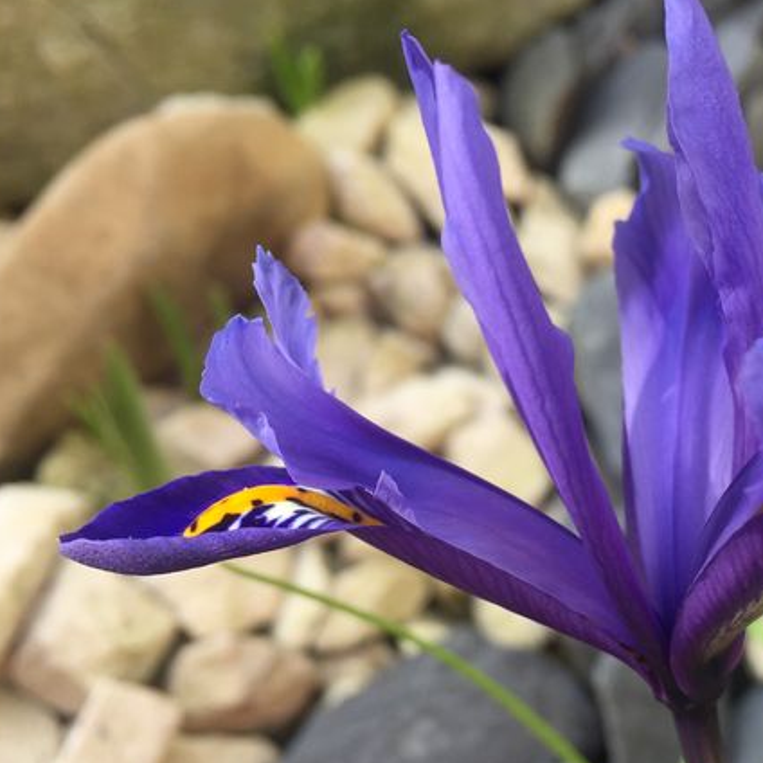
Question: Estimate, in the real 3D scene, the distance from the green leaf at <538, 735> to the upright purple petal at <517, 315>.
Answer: 5.7 cm

